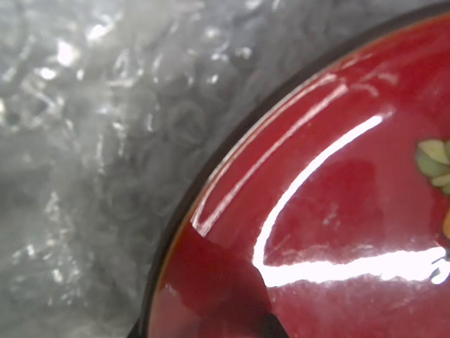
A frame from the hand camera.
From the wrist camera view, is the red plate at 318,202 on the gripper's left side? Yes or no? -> No
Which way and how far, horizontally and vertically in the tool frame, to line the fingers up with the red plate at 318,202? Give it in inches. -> You'd move 1.4 inches to the right and 1.5 inches up.
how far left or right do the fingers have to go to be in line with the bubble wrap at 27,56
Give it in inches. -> Roughly 1.3 inches to the left.
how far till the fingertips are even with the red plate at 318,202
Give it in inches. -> Close to 0.5 inches.
